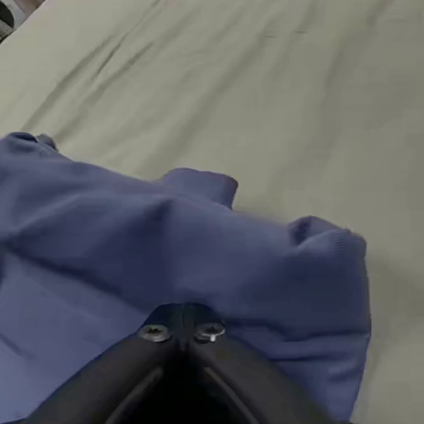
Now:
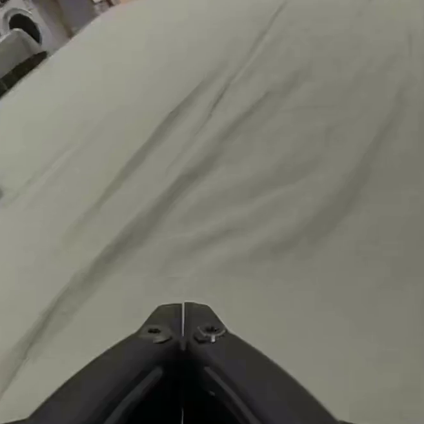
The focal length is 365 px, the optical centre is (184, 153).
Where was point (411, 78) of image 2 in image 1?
[285, 11]
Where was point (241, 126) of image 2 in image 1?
[113, 83]
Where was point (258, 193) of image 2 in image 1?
[102, 149]
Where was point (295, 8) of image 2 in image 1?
out of view
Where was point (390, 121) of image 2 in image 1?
[246, 60]
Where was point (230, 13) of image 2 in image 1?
out of view
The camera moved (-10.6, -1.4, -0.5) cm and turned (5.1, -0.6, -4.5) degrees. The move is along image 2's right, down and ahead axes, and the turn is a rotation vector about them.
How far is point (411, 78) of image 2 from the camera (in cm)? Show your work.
Same point in image 1: (285, 11)
Lens distortion: too large to triangulate
Estimated depth ≈ 26.7 cm
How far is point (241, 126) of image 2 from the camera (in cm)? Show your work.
Same point in image 1: (113, 83)
Lens distortion: small
With the camera's turn undone = (113, 83) rotated by (-5.1, 0.6, 4.5) degrees = (122, 111)
Disparity in x = 122 - 241 = -119 px
Pixels from centre = 122 - 184 = -62 px
Depth = (focal length · move right - pixels from centre · move ahead) / disparity = (365 · (-10.6) - (-62) · (-0.5)) / (-119) = (-3869 - 31) / (-119) = -3900 / (-119) = 32.8 cm
